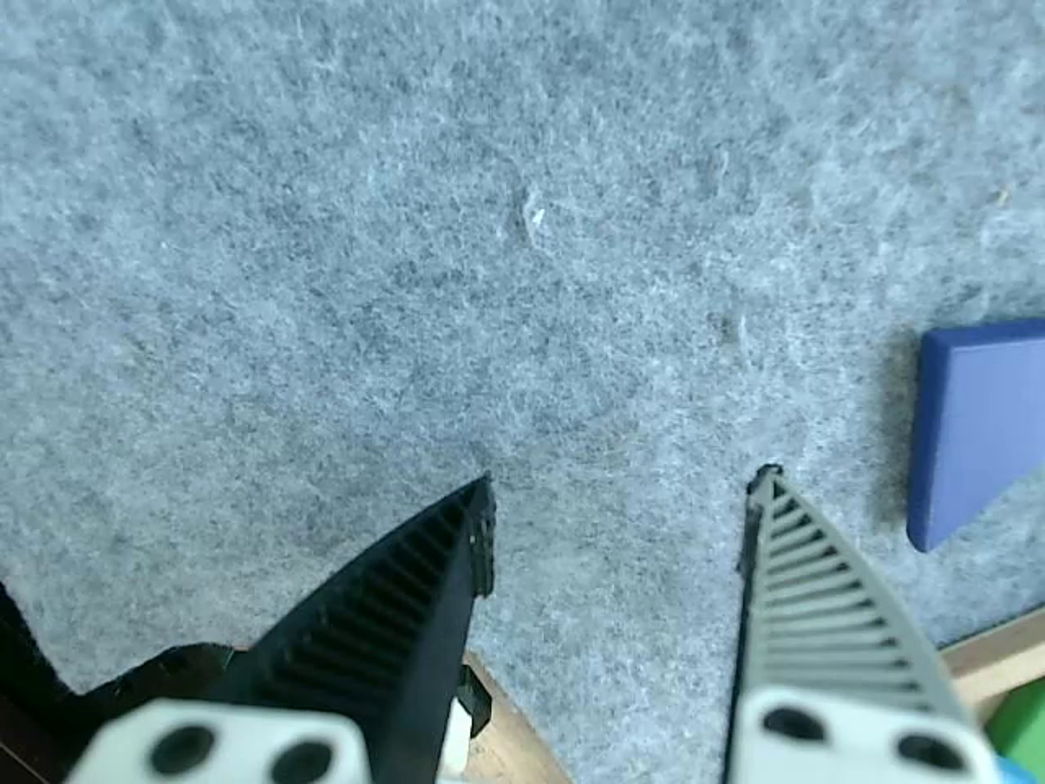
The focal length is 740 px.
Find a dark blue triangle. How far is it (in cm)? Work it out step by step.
Location: (980, 425)
Endpoints: (975, 325), (975, 516)
Size in pixels = 516 − 325 = 191 px
Physical size ≈ 3.9 cm
Depth = focal length × physical size ÷ size in pixels = 740 × 3.9 ÷ 191 = 15.1 cm
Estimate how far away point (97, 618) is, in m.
0.171
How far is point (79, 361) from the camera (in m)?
0.148
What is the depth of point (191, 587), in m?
0.168
